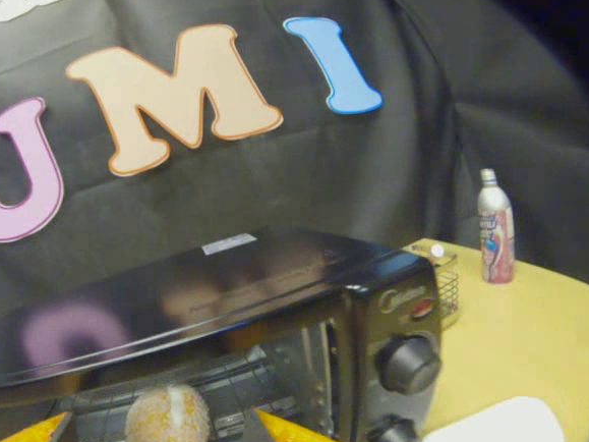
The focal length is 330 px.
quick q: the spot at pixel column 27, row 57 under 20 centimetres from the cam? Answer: No
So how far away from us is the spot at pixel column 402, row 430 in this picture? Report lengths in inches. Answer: Approx. 6.6 inches
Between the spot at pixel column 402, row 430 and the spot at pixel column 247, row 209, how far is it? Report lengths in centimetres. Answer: Approx. 52.0 centimetres
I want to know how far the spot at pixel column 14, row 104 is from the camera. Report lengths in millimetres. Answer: Approx. 462 millimetres
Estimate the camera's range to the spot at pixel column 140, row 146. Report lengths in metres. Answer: Approx. 0.552 metres
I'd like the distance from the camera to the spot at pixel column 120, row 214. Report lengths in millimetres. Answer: Approx. 548 millimetres
